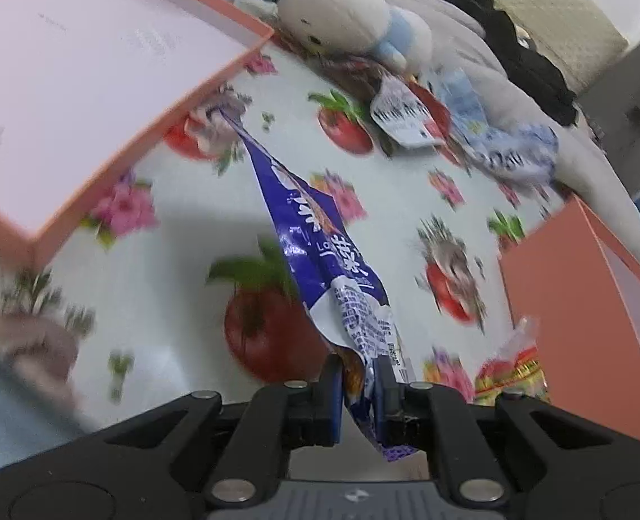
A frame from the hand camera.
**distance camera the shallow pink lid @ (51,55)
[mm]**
It's 248 mm away.

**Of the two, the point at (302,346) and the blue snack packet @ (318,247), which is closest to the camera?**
It's the blue snack packet @ (318,247).

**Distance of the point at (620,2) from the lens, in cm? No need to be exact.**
Roughly 137 cm.

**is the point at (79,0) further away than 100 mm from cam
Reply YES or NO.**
YES

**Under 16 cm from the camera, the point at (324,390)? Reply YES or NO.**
YES

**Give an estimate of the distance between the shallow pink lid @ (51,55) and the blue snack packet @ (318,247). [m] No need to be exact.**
0.28 m or so.

